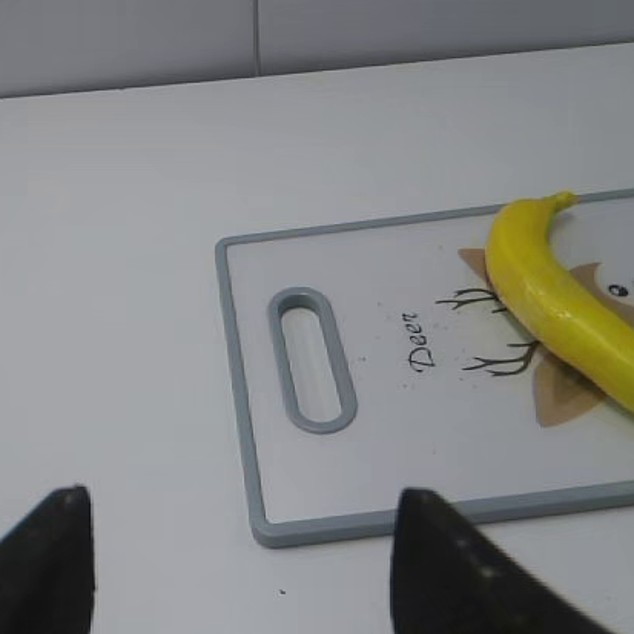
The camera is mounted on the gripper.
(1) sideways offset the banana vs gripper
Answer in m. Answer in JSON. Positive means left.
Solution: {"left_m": -0.178}
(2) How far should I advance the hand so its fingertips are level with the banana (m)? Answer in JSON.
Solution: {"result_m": 0.292}
